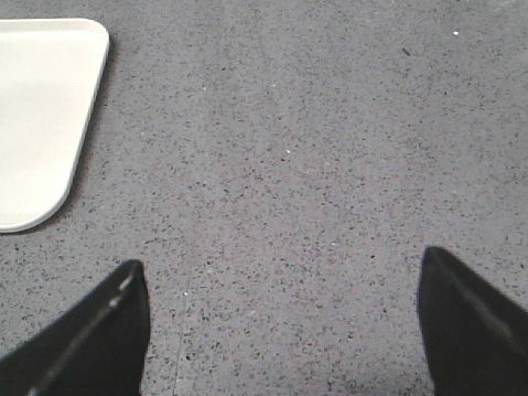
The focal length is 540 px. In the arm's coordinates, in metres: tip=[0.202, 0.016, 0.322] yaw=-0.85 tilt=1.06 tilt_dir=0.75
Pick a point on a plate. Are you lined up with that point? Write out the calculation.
Plate: at (7, 115)
Spot straight below the gripper: below the image
Offset right in the image ≈ -0.237 m
Offset up in the image ≈ 0.257 m
Image right, in the arm's axes = (cos(yaw), sin(yaw)) = (cos(-0.85), sin(-0.85)) = (0.660, -0.751)
Image up, in the arm's axes = (-sin(yaw), cos(yaw)) = (0.751, 0.660)
Move = offset right × image right + offset up × image up = -0.237 × (0.660, -0.751) + 0.257 × (0.751, 0.660) = (0.037, 0.348) m
Goal = tip + move = (0.202, 0.016) + (0.037, 0.348) = (0.239, 0.364) m
Distance to move = √(0.037² + 0.348²) = 0.350 m
Lined up (within 0.02 m)? 0.350 ≥ 0.02, so no
